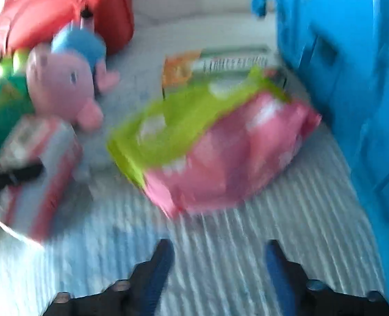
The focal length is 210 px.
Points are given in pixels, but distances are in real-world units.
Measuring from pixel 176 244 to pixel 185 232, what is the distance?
0.036 ft

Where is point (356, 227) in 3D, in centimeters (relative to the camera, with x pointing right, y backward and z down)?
(12.8, -12.5, 5.1)

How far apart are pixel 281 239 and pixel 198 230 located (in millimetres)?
62

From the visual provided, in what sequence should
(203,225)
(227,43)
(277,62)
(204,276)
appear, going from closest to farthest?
1. (204,276)
2. (203,225)
3. (277,62)
4. (227,43)

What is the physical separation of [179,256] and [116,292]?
7.7cm

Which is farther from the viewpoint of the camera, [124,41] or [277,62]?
[124,41]

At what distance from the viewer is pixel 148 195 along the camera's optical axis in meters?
0.166

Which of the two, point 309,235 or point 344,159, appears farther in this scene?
point 344,159

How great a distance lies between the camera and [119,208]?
6.68 inches

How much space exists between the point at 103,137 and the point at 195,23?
34.1cm

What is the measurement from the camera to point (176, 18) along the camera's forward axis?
45.2 centimetres

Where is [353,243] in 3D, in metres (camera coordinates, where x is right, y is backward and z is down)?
(0.120, -0.119, 0.062)

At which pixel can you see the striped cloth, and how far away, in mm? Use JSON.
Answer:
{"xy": [223, 228], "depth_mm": 147}

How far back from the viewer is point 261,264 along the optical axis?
127mm

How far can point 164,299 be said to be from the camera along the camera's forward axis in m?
0.123

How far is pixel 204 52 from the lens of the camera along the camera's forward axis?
10.62 inches

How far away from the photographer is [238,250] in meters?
0.135

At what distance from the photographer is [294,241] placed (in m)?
0.131
